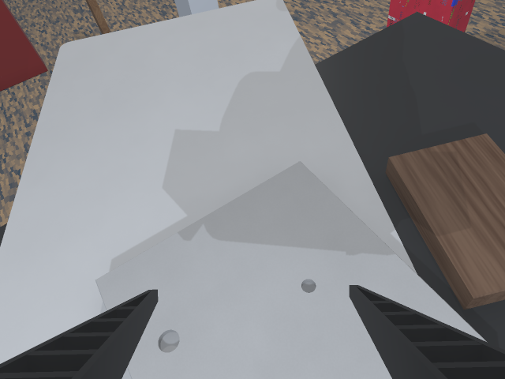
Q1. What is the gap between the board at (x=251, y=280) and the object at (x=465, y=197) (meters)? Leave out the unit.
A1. 0.010

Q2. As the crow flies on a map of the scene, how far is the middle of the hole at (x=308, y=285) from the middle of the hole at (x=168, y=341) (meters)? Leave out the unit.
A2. 0.074

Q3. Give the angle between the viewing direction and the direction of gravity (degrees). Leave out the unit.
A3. 39

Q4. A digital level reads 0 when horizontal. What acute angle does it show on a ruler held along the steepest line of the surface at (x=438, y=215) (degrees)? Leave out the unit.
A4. 0

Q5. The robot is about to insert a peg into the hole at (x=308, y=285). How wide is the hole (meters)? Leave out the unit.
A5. 0.007

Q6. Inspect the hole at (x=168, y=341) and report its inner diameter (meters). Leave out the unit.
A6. 0.011

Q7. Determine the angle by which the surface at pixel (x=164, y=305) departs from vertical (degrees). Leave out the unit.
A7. 90

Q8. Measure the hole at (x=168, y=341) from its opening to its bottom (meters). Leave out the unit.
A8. 0.004

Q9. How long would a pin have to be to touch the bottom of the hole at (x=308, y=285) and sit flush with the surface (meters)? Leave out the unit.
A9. 0.004

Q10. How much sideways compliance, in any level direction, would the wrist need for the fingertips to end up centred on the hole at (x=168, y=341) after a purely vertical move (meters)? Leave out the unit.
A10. 0.047

